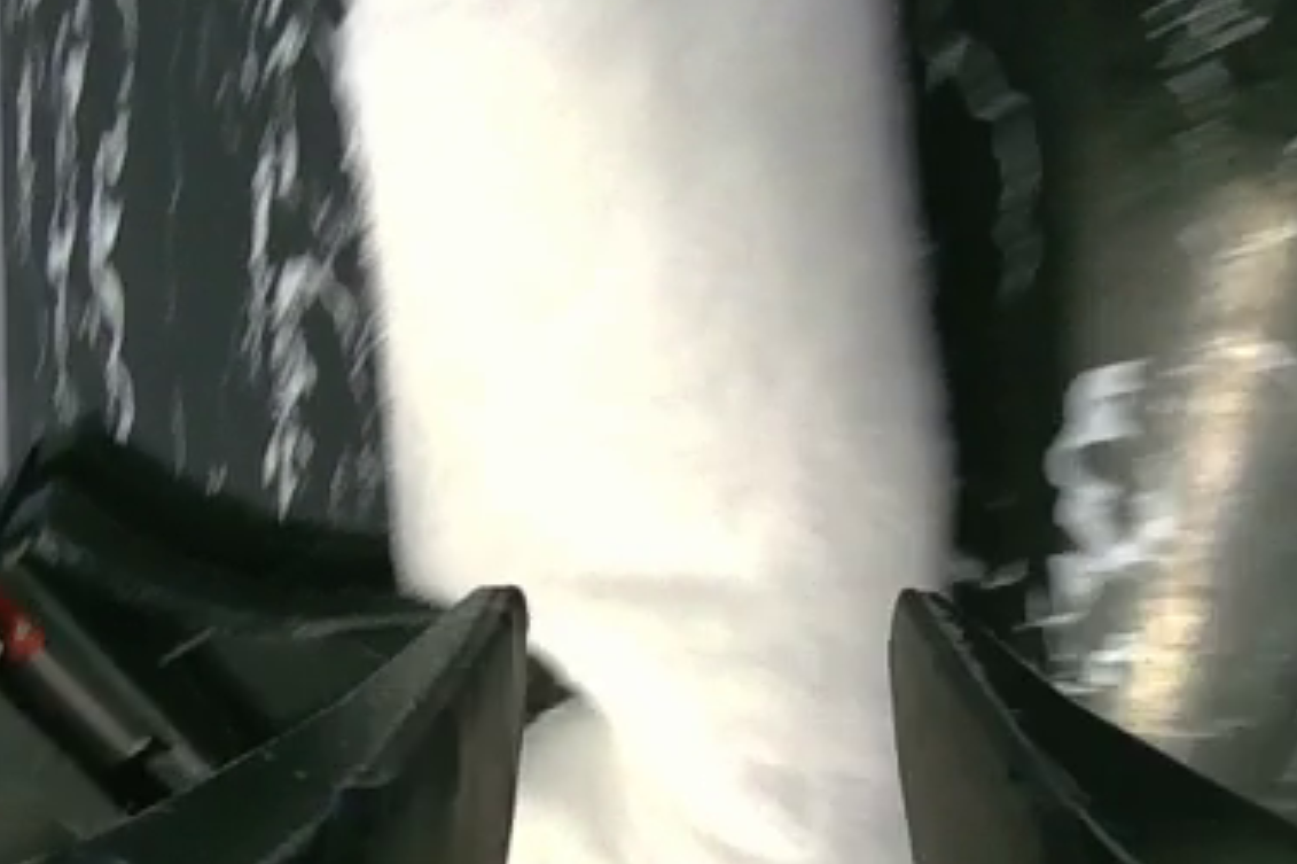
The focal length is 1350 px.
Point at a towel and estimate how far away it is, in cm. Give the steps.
Position in the image: (672, 418)
Edges: (393, 495), (947, 435)
Size in the image = √((947 - 393)² + (495 - 435)²) = 557 px
Real size ≈ 11.7 cm
Distance = focal length · real size / size in the image = 1350 · 11.7 / 557 = 28.4 cm
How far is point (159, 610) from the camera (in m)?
0.258
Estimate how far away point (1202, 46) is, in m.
0.250
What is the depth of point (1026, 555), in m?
0.289
